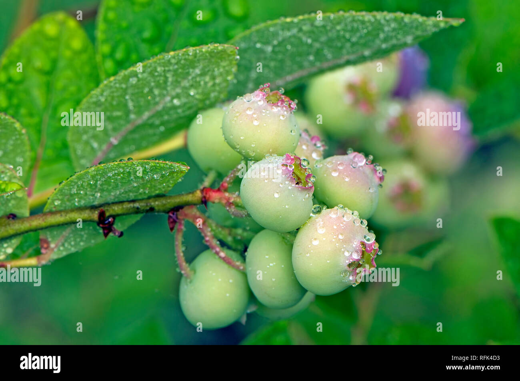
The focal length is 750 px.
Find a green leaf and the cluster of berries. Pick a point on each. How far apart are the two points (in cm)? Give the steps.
Green leaf: pixel (323, 45), depth ≈ 11.2 cm
Cluster of berries: pixel (319, 185), depth ≈ 10.2 cm
Gap across the image ≈ 2.1 cm
Depth gap = 11.2 - 10.2 = 1.0 cm
Total distance = √(gap across the image² + depth gap²) = √(2.1² + 1.0²) = 2.3 cm
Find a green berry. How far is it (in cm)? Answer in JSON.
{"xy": [333, 251], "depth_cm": 9.6}
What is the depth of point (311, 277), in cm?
9.7
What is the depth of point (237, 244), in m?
0.107
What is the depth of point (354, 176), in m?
0.101
